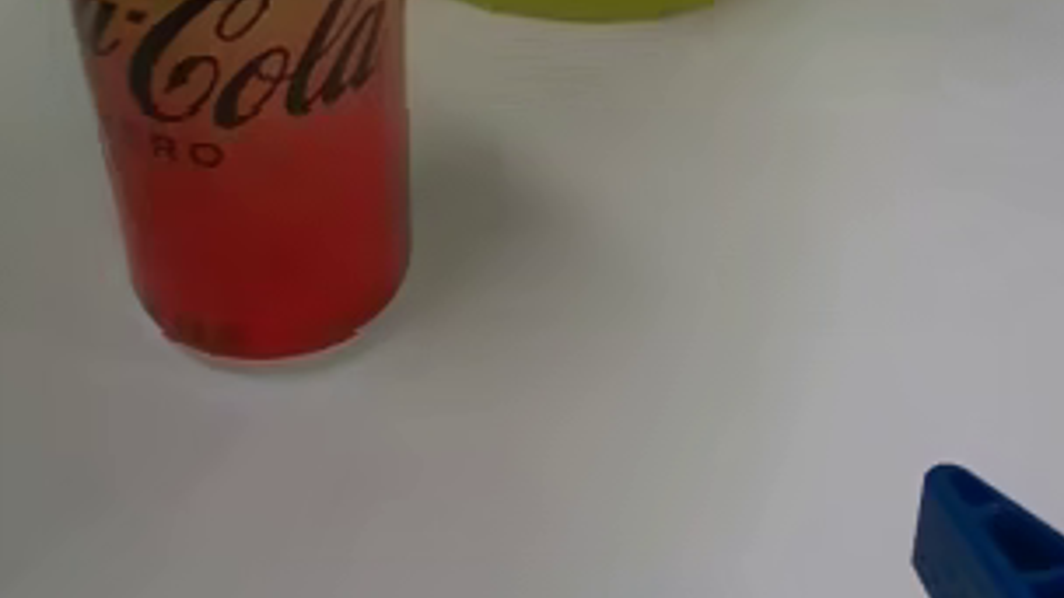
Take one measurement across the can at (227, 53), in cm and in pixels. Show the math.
True size ≈ 6.2 cm
Endpoints: (84, 59), (405, 46)
Size in the image = √((405 - 84)² + (59 - 46)²) = 321 px
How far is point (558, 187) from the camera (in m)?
0.352
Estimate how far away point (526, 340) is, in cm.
31.5
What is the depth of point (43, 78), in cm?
38.7
